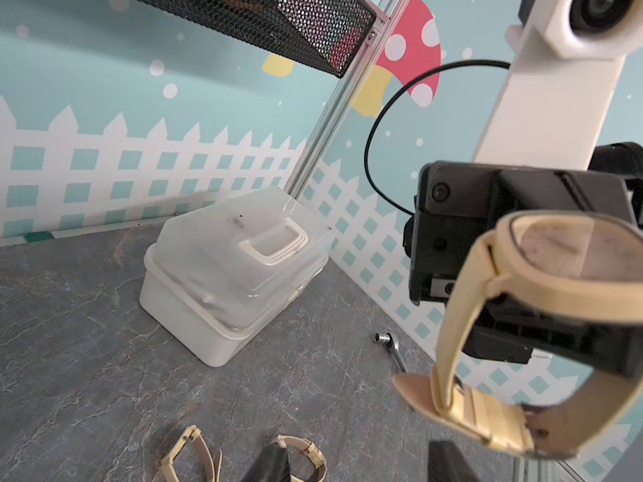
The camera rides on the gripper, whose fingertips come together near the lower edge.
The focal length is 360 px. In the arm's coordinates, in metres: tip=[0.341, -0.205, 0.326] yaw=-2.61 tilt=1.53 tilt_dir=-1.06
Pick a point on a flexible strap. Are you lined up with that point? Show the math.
Flexible strap: at (191, 435)
Where the gripper would land if it went straight down: below the image
Gap right in the image ≈ -0.026 m
Gap up in the image ≈ 0.183 m
Image right, in the arm's axes = (cos(yaw), sin(yaw)) = (cos(-2.61), sin(-2.61)) = (-0.862, -0.507)
Image up, in the arm's axes = (-sin(yaw), cos(yaw)) = (0.507, -0.862)
Move = gap right * image right + gap up * image up = -0.026 * (-0.862, -0.507) + 0.183 * (0.507, -0.862) = (0.115, -0.145) m
Goal = tip + move = (0.341, -0.205) + (0.115, -0.145) = (0.456, -0.350) m
Length of the move = sqrt(0.115^2 + (-0.145)^2) = 0.185 m
Lined up (within 0.02 m)? 0.185 >= 0.02, so no
